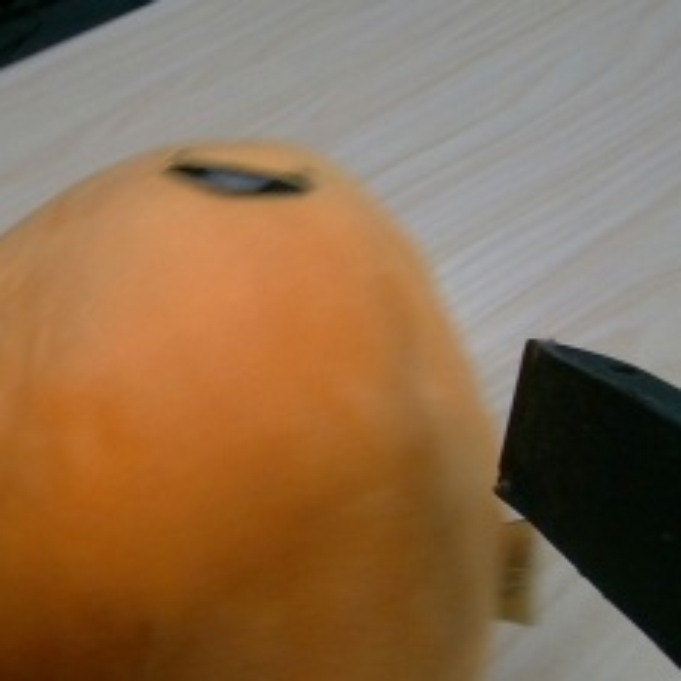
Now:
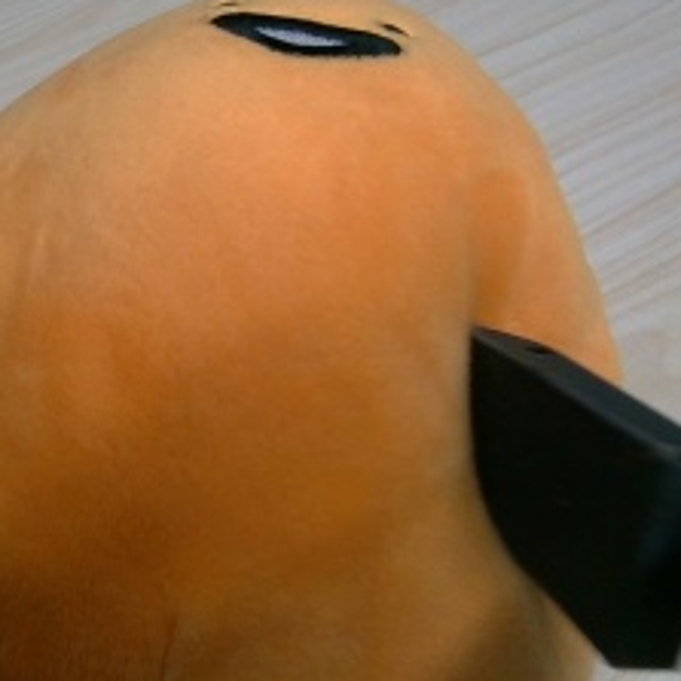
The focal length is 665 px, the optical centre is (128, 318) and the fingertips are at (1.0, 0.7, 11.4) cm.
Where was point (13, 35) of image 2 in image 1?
[1, 166]
